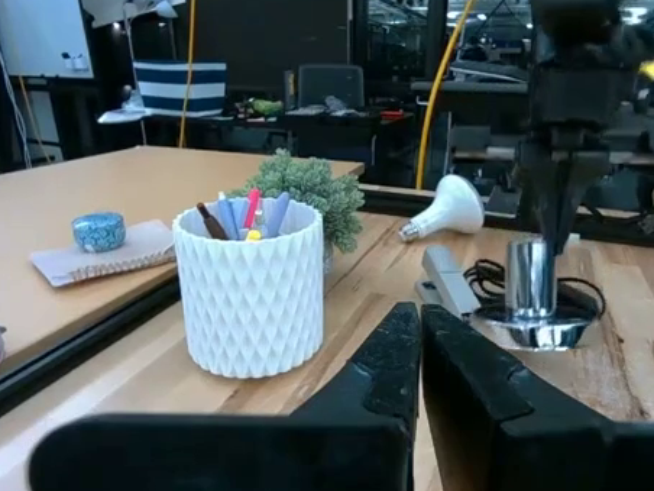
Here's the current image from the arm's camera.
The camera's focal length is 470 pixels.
Let me know the depth of the white faceted cup @ (249,291). I need it in centimetres.
Answer: 34.7cm
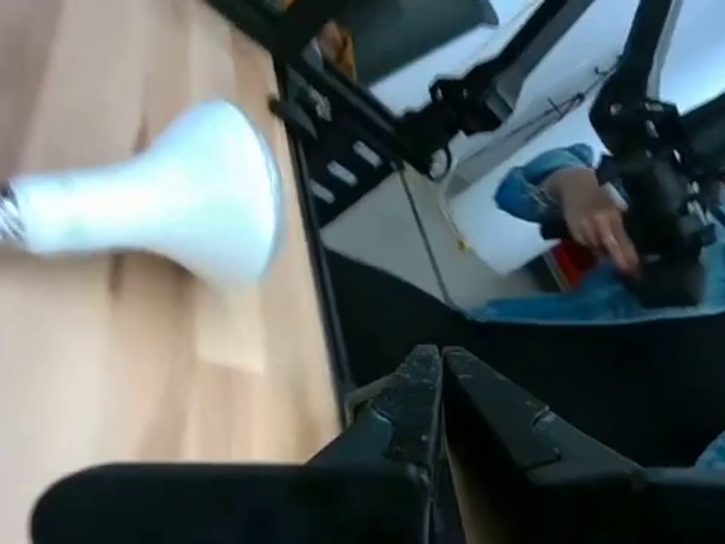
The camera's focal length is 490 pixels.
Let me know the depth of the lightbulb @ (124,204). I need it in centimetres.
Answer: 19.0cm
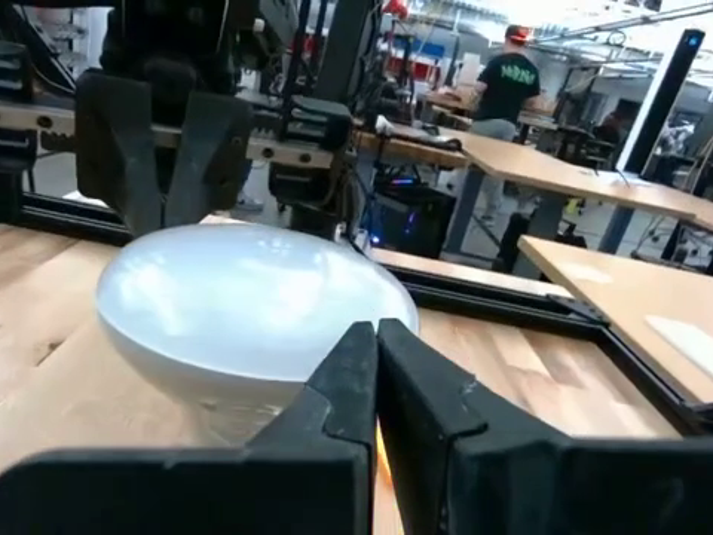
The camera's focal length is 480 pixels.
Let me know the depth of pixel (504,173). I need it in centimetres.
Answer: 165.0cm
